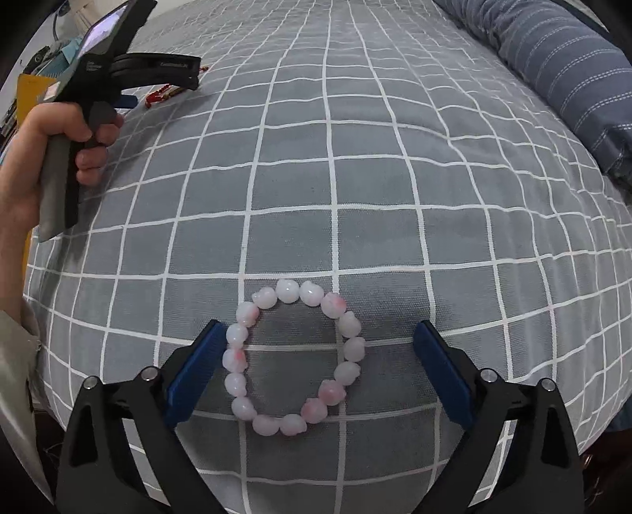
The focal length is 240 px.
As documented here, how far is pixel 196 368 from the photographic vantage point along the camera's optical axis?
0.253 feet

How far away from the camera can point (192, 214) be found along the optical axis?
0.441 feet

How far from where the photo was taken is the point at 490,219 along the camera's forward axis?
13.0 cm

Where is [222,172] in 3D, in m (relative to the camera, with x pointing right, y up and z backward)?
(-0.066, 0.056, -0.144)

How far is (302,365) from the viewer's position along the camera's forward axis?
107mm

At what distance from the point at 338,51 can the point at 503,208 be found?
257mm

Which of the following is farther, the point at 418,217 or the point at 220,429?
the point at 418,217

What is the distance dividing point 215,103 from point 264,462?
0.269 meters

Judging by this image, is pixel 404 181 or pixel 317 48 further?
pixel 317 48

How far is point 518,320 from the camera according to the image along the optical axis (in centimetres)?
10.8

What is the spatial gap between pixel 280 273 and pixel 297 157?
7.6 centimetres

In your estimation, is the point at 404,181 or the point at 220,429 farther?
the point at 404,181

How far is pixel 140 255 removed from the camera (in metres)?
0.127

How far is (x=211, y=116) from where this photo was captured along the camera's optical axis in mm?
169

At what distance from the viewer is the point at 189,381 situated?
0.070 m

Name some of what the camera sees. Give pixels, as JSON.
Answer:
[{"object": "red bracelet", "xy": [160, 94]}]

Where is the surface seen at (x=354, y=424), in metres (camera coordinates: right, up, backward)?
(0.015, -0.078, -0.094)

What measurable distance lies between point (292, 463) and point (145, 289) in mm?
127
